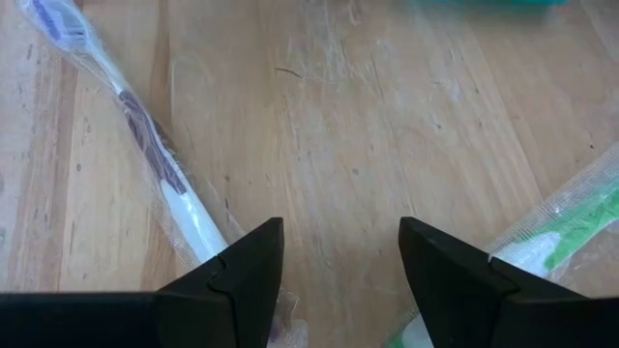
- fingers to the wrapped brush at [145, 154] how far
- 0.089 meters
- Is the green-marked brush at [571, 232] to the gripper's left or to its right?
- right
